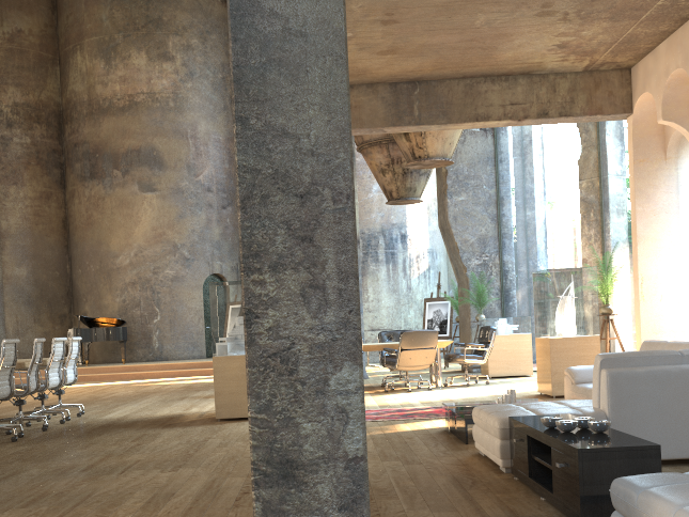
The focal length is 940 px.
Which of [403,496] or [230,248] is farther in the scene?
[230,248]

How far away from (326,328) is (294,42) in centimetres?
109

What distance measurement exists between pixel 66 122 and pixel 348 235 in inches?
947

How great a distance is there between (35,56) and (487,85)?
18077mm

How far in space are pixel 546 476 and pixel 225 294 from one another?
38.9 m

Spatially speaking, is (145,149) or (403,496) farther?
(145,149)

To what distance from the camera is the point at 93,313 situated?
82.1ft

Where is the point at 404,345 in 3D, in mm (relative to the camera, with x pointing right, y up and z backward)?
(843, -1238, -13299)

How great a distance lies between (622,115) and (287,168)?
8.82 m

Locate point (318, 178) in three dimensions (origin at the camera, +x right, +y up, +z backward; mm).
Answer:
(-99, 298, -3603)

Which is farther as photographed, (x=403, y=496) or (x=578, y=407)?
(x=578, y=407)

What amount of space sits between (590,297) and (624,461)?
189 feet

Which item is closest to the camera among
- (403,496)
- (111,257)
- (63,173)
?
(403,496)

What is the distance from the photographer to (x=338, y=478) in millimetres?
3519

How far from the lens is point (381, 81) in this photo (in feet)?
37.4

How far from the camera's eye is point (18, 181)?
2523 cm

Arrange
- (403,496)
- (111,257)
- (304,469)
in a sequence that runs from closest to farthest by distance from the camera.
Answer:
1. (304,469)
2. (403,496)
3. (111,257)

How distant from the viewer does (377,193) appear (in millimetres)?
24961

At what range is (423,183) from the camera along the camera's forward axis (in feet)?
68.0

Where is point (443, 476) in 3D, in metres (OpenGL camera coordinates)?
(0.62, -1.37, -5.82)

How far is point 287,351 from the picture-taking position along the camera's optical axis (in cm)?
355

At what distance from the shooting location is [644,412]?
5.89 meters

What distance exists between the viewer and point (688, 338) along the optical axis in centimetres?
2647
